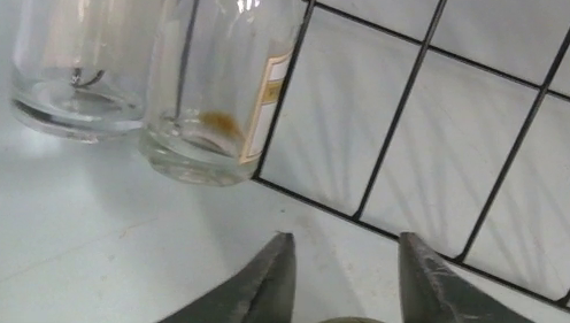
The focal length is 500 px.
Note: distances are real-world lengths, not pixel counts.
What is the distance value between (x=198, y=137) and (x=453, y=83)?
0.802ft

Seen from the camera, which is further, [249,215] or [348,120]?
[348,120]

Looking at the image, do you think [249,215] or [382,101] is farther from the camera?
[382,101]

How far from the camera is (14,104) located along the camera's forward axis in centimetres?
36.9

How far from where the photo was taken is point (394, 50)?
1.552 feet

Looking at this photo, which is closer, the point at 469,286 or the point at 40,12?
the point at 469,286

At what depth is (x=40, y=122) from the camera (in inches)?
14.16

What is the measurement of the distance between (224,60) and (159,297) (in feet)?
0.581

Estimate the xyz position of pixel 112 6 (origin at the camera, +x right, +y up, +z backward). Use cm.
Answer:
(-11.5, 10.5, -35.8)

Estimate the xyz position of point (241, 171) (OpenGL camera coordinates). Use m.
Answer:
(-0.030, -0.008, -0.366)

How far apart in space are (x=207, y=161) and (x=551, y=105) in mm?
320

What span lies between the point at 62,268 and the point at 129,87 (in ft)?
0.467

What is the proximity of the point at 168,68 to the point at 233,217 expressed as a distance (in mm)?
124

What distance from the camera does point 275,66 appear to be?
0.336 meters

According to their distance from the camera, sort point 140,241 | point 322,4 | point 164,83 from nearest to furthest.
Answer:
1. point 164,83
2. point 140,241
3. point 322,4

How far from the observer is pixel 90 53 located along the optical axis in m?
0.370

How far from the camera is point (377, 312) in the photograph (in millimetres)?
359

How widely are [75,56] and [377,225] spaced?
0.253 m

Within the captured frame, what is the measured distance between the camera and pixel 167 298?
37.1cm

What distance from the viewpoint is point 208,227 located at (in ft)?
1.298

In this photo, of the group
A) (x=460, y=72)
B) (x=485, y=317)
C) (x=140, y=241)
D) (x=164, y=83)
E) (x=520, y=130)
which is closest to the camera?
(x=485, y=317)

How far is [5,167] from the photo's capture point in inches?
16.77

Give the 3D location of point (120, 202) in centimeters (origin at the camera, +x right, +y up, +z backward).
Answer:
(-12.8, -3.3, -40.8)
